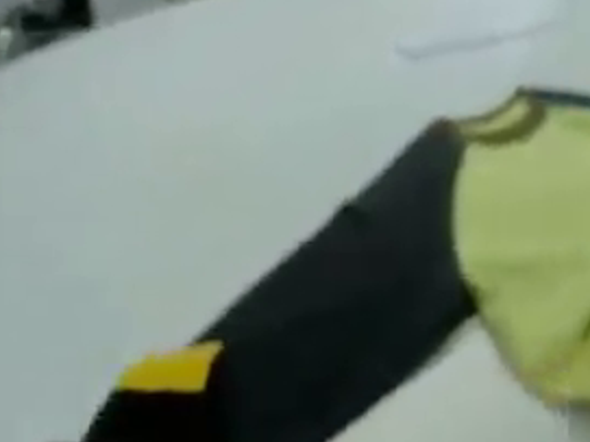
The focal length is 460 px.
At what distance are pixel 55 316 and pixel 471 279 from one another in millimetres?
325

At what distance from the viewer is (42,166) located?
0.53m

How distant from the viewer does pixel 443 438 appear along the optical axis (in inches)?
8.97

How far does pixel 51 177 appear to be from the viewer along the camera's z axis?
0.50 meters

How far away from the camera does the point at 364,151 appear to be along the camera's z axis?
17.13 inches

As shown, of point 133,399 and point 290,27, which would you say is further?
point 290,27

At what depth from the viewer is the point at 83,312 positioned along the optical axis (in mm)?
344

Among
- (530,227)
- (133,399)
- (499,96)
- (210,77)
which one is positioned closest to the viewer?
(133,399)

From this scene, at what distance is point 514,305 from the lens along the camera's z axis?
0.874 feet

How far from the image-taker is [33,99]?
705 mm

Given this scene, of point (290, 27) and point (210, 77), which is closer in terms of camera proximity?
point (210, 77)

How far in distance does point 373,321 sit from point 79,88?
63.6 cm

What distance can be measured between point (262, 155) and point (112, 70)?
43.0 cm

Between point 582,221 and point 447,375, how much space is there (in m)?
0.17

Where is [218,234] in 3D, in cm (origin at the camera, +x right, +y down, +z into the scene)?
(-6.4, 1.2, 38.5)

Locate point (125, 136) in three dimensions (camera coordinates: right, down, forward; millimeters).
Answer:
(-213, -95, 538)

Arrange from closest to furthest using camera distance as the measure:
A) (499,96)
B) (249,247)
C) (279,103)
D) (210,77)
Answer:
(249,247) → (499,96) → (279,103) → (210,77)

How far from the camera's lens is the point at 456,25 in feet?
2.12

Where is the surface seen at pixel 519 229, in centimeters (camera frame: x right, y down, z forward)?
(16.5, 0.9, 31.6)

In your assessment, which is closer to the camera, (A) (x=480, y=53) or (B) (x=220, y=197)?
(B) (x=220, y=197)

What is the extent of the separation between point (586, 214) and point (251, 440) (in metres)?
0.29

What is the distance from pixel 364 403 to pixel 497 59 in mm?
482

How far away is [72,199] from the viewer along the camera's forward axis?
0.46 m
